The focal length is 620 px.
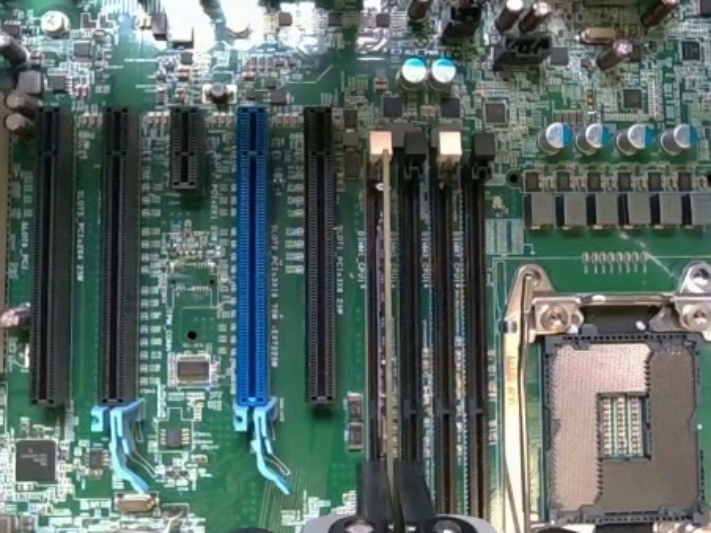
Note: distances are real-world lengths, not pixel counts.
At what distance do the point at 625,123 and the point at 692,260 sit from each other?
0.050 metres

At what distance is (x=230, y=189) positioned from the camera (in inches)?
7.70

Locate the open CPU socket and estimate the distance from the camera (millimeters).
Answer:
(625, 408), 200 millimeters

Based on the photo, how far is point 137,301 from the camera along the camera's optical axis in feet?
0.631

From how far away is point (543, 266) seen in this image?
20.0 cm

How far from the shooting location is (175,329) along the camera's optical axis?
0.633ft

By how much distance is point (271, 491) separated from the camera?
0.193 metres

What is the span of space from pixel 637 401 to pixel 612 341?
2.1cm

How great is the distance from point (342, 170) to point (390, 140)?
24 millimetres

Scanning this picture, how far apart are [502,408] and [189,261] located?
10.9cm

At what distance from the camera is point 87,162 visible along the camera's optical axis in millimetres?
192

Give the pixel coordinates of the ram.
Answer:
(386, 307)

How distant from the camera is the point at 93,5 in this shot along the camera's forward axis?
0.195m

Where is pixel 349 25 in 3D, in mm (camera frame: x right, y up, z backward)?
(-2, 79, -200)

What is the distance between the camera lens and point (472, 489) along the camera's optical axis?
0.195 meters

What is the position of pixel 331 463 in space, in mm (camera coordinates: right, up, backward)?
(-8, -61, -194)
